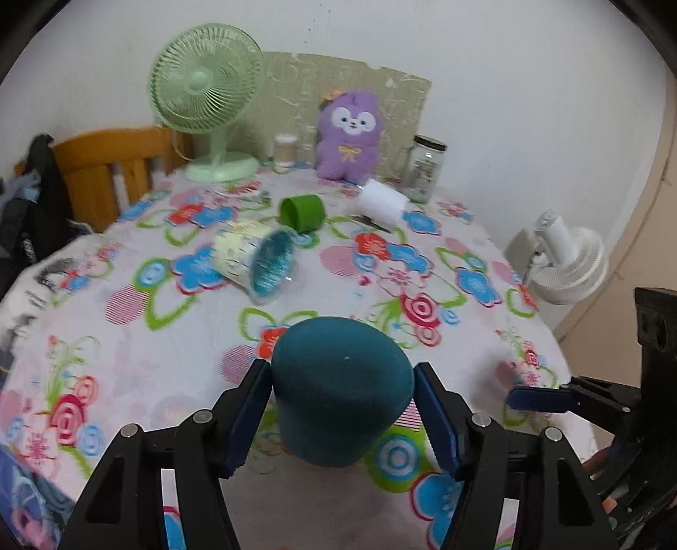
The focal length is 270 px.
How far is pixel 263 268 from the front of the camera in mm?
293

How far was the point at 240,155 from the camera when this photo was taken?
561 mm

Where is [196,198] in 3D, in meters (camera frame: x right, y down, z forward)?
(-0.251, -0.140, 0.417)

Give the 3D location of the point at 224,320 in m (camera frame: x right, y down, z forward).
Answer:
(-0.109, 0.042, 0.238)

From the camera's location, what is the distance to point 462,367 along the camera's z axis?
0.241 metres

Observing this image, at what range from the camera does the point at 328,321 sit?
0.119m

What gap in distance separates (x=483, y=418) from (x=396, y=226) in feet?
1.295

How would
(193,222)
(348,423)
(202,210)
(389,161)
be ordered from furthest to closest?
(389,161)
(202,210)
(193,222)
(348,423)

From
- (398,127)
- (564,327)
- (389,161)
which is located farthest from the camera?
(564,327)

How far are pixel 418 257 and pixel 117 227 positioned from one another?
1.576 ft

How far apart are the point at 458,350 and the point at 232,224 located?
268 mm

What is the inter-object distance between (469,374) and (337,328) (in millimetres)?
194

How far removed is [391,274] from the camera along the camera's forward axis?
33.5 centimetres

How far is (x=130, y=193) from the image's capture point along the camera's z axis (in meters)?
0.597

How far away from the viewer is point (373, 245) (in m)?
0.381

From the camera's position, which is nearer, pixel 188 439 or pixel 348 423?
pixel 188 439

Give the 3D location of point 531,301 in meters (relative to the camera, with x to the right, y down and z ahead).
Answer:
(0.322, 0.037, 0.362)

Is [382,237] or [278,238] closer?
[278,238]

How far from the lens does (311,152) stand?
0.617 m

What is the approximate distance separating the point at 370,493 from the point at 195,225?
38.8cm

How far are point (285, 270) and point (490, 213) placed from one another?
2.306 ft

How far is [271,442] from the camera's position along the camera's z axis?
0.528ft

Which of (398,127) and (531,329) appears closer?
(531,329)
